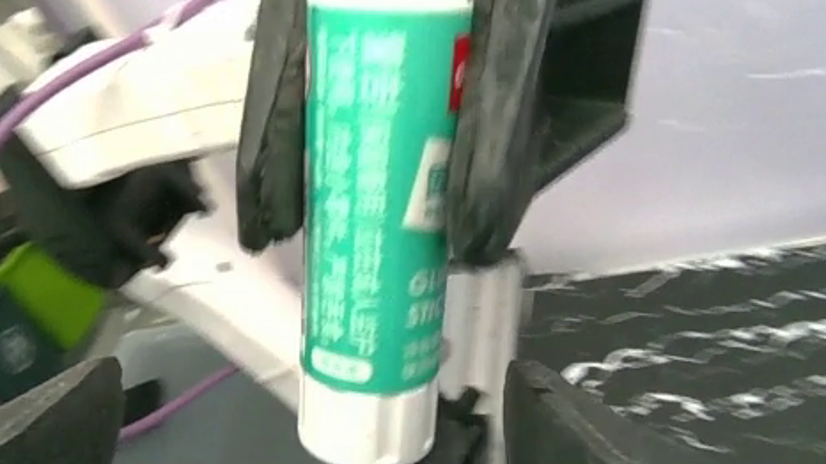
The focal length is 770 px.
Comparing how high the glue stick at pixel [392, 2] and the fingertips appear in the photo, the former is higher.
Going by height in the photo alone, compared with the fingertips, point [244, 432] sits lower.
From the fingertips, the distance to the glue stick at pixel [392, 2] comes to 83 millimeters.
